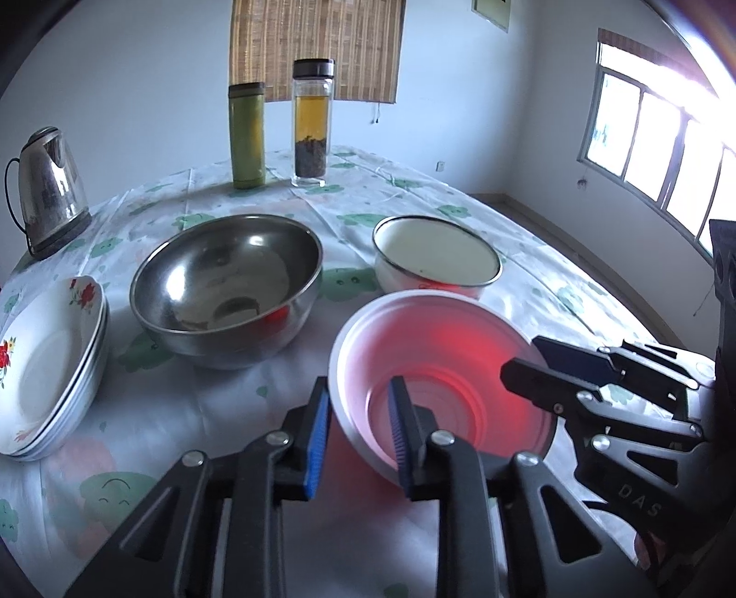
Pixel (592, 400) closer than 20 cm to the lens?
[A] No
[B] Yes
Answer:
[B] Yes
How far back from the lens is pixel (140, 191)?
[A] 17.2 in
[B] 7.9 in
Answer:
[A] 17.2 in
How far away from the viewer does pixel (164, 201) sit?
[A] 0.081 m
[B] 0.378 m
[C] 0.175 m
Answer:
[B] 0.378 m
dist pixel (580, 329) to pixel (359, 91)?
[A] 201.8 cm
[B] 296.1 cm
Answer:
[A] 201.8 cm
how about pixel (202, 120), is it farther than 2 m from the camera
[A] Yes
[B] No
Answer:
[B] No
